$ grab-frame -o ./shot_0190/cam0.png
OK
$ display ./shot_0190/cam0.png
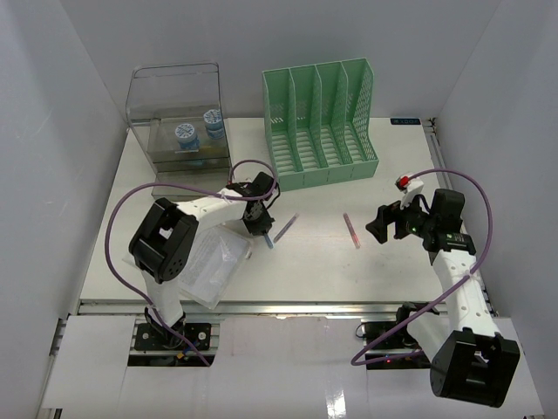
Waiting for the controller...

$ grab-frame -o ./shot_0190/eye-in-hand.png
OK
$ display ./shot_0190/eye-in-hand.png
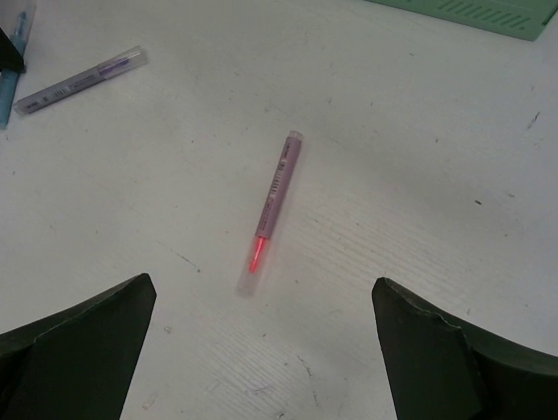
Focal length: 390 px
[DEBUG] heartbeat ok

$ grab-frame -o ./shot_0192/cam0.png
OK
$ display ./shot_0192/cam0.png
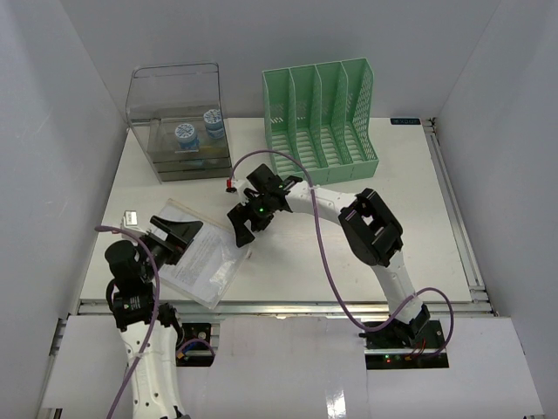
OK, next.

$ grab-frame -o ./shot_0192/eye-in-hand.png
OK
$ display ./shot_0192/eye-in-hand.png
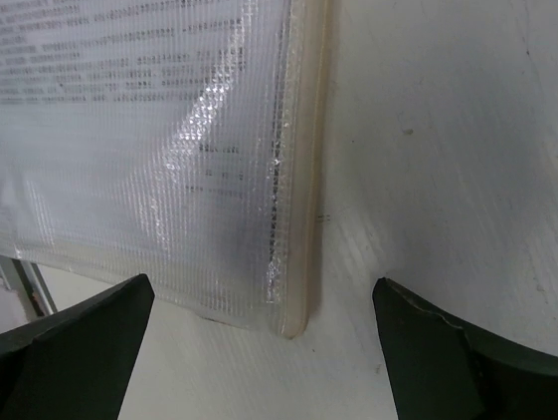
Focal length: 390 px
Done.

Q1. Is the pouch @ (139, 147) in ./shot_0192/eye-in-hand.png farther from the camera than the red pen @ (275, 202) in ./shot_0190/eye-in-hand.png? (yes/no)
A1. no

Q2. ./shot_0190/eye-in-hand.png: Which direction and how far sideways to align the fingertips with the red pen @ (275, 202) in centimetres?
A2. 0.4 centimeters right

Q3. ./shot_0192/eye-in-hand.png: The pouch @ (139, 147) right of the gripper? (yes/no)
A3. no

